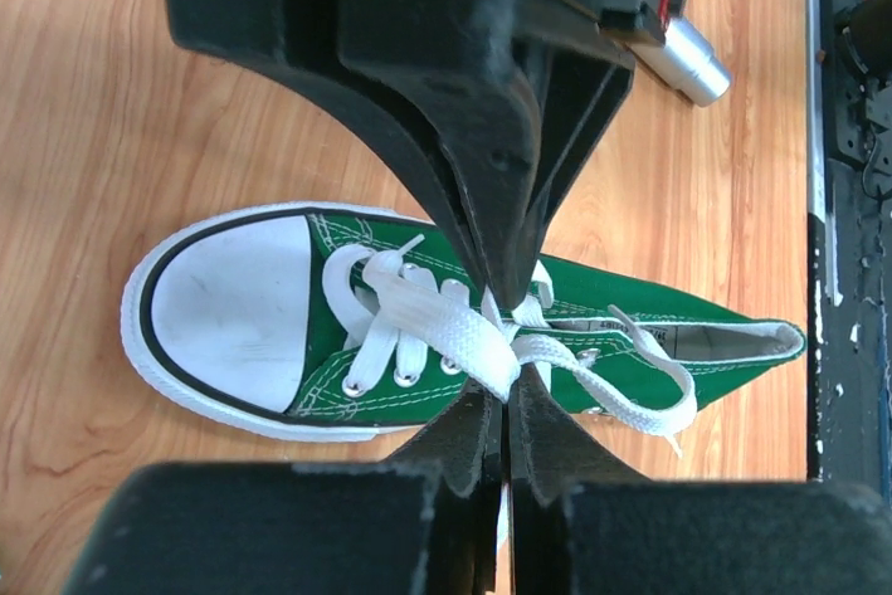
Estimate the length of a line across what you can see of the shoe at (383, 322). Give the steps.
Actual span ≈ 25.0 cm
Opposite edges: (121, 322), (780, 322)
Span in pixels = 780 - 121 = 659 px
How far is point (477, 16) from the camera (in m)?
0.062
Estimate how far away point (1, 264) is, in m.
0.188
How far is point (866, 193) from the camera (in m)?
0.383
